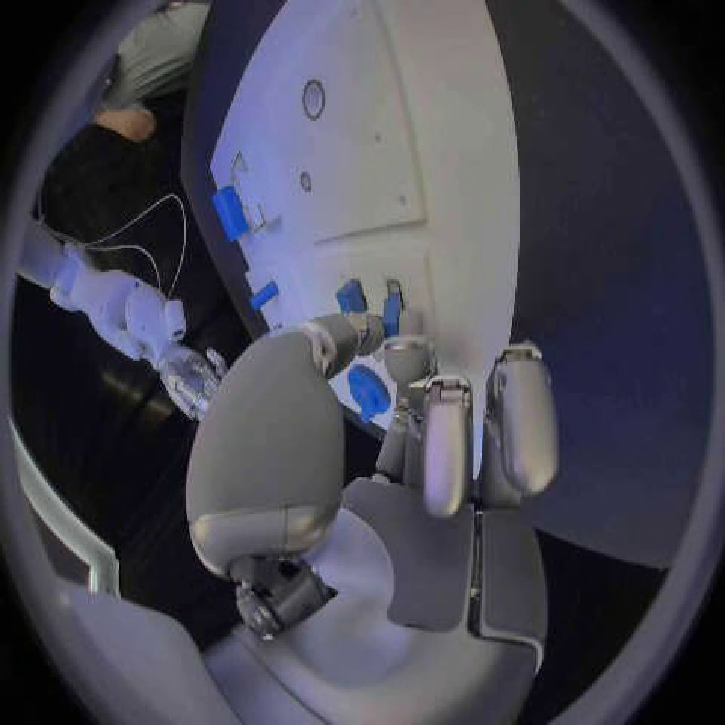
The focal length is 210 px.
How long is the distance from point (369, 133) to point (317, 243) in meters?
0.098

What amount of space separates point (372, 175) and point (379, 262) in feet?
0.156

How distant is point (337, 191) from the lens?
0.405 feet

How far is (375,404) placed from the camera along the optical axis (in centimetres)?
24.1

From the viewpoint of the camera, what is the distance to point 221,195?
19.9 cm

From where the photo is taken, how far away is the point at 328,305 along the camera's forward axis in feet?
0.701

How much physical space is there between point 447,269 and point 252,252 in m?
0.288

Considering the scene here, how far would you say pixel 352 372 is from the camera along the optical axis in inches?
9.59

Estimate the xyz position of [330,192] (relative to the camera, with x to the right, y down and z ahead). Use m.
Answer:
(-0.025, -0.098, 0.128)

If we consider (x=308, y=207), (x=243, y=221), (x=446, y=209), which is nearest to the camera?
(x=446, y=209)

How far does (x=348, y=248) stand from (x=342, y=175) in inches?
1.89

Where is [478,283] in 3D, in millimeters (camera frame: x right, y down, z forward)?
(67, -38, 107)

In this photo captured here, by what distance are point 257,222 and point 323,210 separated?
10.0cm

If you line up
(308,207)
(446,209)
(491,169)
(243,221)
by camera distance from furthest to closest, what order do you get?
(243,221) > (308,207) > (446,209) > (491,169)

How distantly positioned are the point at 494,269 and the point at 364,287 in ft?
0.313

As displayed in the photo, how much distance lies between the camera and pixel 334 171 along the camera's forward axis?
0.115 metres

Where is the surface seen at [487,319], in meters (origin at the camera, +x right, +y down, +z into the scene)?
(0.077, -0.022, 0.115)

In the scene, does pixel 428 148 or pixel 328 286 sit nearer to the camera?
pixel 428 148

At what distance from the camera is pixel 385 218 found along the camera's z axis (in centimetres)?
11.5

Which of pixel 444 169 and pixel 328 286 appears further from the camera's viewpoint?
pixel 328 286

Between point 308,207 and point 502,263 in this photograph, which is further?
point 308,207

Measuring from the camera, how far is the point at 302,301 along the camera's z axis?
245 mm

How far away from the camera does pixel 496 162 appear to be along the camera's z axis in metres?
0.066
